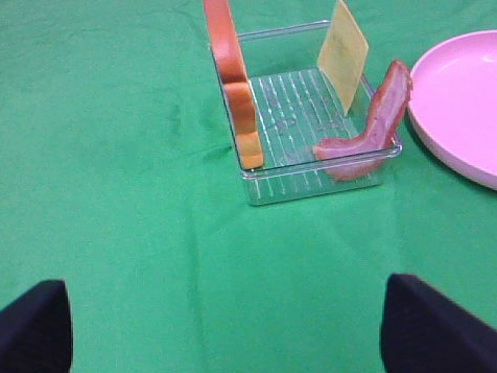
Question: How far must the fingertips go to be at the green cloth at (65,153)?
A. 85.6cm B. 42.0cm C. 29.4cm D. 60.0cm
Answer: B

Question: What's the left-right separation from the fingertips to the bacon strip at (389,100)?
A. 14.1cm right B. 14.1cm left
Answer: A

